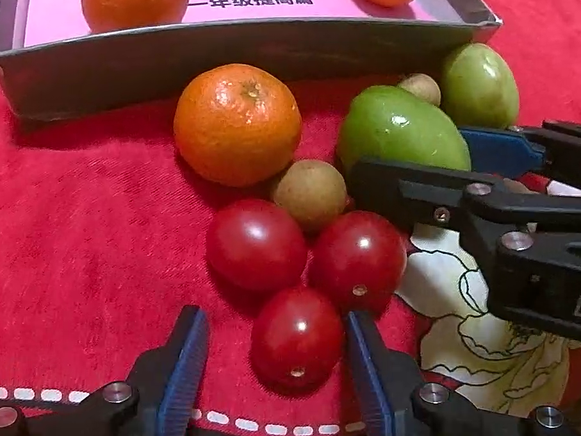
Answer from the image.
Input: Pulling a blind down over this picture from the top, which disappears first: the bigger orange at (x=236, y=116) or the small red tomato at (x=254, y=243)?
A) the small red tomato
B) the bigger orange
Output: B) the bigger orange
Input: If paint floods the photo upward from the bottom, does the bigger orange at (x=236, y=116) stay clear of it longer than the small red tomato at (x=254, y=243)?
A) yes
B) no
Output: A) yes
